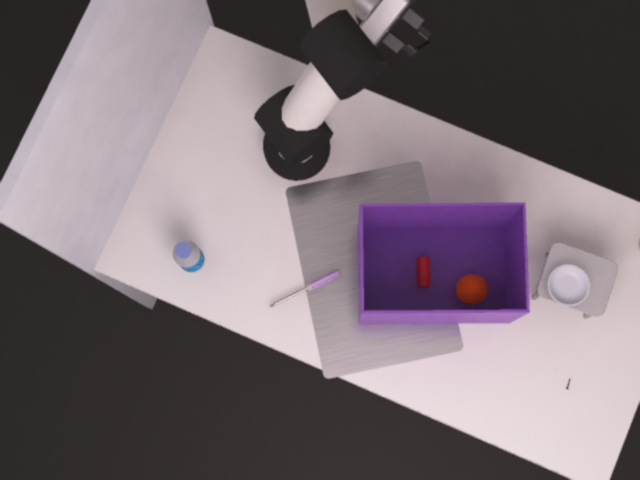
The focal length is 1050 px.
Input: Depth estimate for the screwdriver at (313, 285), please.
Output: About 2.08 m
Input: Depth estimate for the cylinder at (423, 272), please.
Output: About 2.07 m
Input: Depth estimate for the bottle at (188, 256), please.
Output: About 1.99 m
